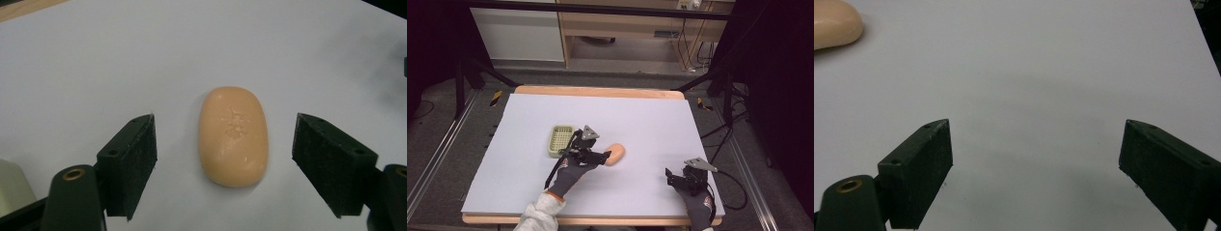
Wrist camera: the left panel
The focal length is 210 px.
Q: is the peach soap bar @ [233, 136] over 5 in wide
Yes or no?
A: no
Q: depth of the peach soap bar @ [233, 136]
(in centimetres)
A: 15.8 cm
